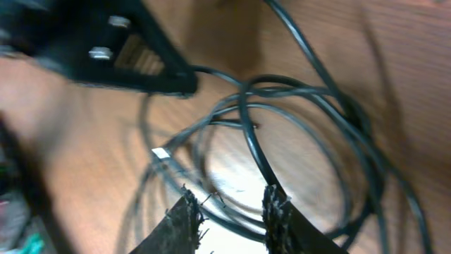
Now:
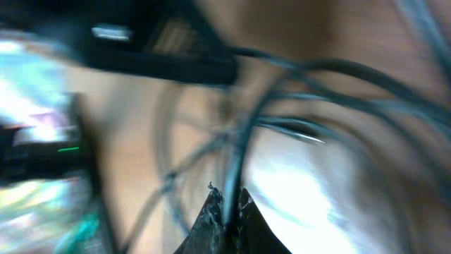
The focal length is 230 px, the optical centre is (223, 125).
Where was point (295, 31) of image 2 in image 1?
[236, 52]
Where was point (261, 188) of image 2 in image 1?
[219, 173]
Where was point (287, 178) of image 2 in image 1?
[238, 162]
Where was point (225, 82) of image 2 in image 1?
[191, 90]
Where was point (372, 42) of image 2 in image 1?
[287, 62]
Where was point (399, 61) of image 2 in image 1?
[304, 74]
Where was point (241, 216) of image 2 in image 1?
on the gripper
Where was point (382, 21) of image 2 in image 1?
[292, 48]
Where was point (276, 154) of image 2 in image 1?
[228, 145]
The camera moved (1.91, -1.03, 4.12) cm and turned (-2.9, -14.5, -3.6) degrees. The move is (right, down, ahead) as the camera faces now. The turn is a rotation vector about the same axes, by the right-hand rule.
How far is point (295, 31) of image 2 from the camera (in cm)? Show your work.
Match in image 1: (236, 52)
Lens distortion: small
Corrected for the turn = (236, 52) rotated by (2.9, 14.5, 3.6) degrees = (303, 38)
Parallax in x = 303 - 295 = 8 px, too small to triangulate
Estimated depth ≈ 16.6 cm
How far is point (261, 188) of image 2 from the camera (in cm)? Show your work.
Match in image 1: (219, 173)
Lens distortion: small
Corrected for the turn = (219, 173) rotated by (2.9, 14.5, 3.6) degrees = (275, 164)
Parallax in y = 164 - 188 = -24 px
Pixels from centre = 164 - 125 = 39 px
Depth = (focal length * move down - pixels from centre * move ahead) / parallax = (230 * (-1.03) - 39 * 4.12) / (-24) = (-236.9 - 160.68) / (-24) = -397.58 / (-24) = 16.6 cm
